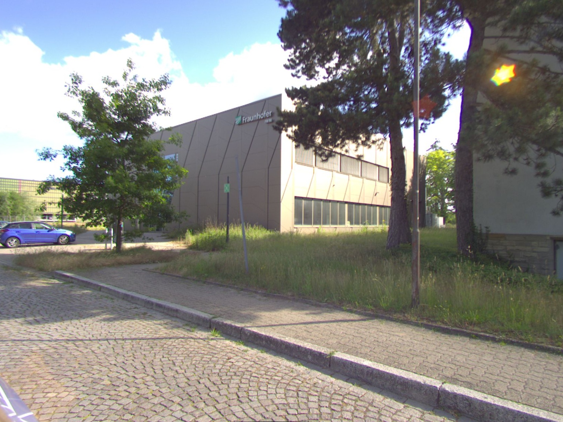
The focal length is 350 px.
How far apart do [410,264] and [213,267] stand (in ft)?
19.0

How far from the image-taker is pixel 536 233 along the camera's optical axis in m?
14.9

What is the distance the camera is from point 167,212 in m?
13.7

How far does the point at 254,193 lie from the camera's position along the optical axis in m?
25.7

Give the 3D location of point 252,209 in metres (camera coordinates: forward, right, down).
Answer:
(25.91, -2.16, -0.09)

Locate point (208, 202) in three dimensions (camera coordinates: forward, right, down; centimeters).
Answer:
(2922, -614, -68)

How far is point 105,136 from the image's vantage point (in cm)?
1174

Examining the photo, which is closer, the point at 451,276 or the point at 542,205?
the point at 451,276

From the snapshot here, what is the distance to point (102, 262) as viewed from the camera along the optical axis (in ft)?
35.2

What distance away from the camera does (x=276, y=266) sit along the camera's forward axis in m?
8.24

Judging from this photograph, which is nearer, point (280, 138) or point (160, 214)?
point (160, 214)

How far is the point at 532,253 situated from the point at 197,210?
23.4 meters

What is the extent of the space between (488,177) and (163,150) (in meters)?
14.2

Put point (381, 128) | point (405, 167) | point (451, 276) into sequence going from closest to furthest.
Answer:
point (451, 276)
point (381, 128)
point (405, 167)

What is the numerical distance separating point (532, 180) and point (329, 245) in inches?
361

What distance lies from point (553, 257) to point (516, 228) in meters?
1.69

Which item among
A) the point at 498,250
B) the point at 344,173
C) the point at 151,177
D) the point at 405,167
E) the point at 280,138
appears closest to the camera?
the point at 151,177

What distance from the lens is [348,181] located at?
31.2 meters

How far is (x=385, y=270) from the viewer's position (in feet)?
28.8

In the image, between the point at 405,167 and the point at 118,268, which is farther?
the point at 405,167

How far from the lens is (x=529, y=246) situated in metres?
15.1

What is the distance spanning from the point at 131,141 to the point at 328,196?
18262 millimetres

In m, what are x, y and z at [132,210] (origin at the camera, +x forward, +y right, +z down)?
(14.40, -6.15, -0.02)
